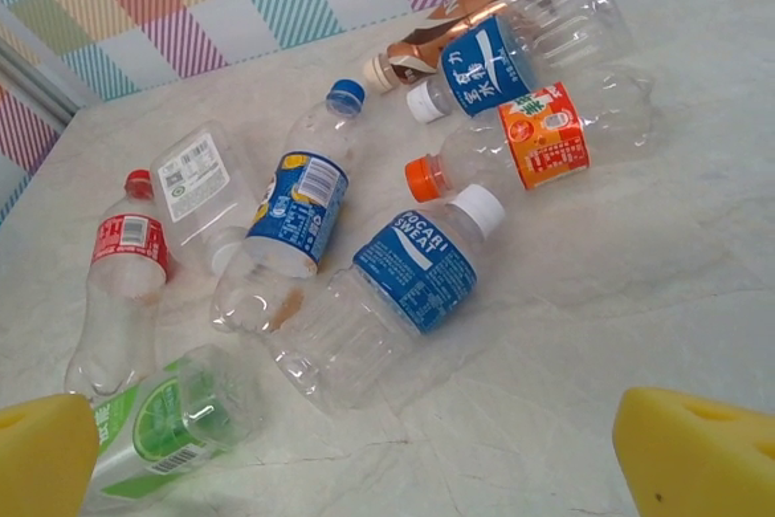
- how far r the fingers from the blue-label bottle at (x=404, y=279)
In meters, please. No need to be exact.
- 0.19 m
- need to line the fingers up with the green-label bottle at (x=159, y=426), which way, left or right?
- left
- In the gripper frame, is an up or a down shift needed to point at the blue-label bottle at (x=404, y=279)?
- down
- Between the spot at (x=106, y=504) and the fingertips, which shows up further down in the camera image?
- the spot at (x=106, y=504)
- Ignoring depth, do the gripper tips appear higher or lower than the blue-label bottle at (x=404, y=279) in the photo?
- lower
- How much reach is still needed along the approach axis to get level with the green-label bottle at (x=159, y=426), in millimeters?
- 154 mm
